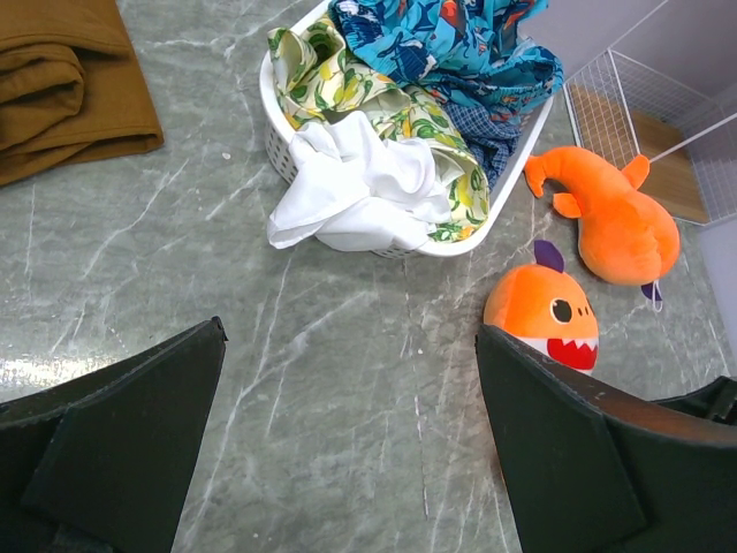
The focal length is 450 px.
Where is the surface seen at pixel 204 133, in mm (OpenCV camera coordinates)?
(-146, -132, 404)

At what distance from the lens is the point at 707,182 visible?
0.776m

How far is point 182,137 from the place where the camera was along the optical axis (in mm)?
393

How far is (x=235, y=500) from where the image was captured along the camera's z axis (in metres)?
0.328

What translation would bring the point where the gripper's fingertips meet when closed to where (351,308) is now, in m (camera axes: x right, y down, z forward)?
(-0.008, 0.009, 0.269)

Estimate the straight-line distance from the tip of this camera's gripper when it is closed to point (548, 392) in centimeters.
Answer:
7.3

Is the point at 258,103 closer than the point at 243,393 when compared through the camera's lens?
No

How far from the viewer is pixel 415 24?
36.4 cm

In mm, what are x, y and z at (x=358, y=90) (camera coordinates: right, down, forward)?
(-7, -153, 365)

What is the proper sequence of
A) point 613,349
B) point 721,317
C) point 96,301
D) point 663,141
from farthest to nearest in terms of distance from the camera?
point 663,141, point 721,317, point 613,349, point 96,301

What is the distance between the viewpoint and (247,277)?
15.05 inches

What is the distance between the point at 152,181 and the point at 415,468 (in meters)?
0.333

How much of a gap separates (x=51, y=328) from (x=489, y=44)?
48.3 centimetres

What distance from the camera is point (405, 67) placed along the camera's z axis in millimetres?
377

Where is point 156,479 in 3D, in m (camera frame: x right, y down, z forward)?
(-0.049, 0.046, 0.103)

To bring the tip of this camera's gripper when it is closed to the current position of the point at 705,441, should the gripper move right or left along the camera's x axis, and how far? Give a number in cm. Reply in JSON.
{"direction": "right", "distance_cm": 4.3}

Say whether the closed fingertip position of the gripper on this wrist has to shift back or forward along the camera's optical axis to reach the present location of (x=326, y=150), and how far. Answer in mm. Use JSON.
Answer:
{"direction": "forward", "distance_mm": 190}

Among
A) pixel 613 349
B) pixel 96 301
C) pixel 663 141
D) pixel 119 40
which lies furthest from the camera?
pixel 663 141

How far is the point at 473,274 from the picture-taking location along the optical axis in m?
0.499

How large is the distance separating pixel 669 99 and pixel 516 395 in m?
0.876

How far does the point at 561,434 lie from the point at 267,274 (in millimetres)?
333

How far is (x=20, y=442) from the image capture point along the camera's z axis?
63 mm

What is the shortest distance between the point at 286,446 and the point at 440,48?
0.351 m

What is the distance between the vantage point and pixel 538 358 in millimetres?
109

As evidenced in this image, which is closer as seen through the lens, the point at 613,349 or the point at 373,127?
the point at 373,127
